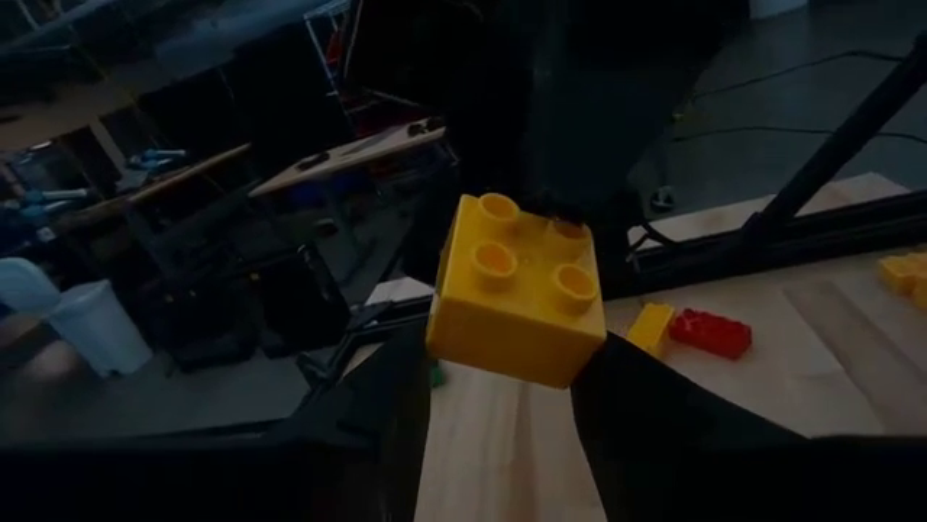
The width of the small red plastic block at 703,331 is 3.5 cm.
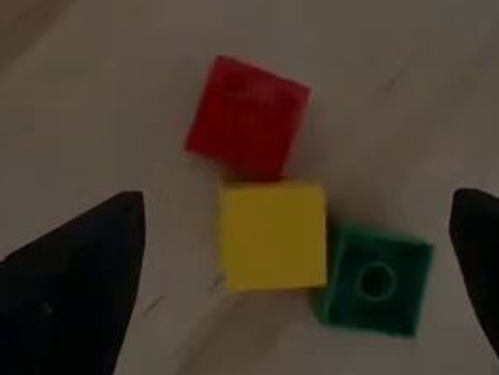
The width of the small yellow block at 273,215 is 3.1 cm.
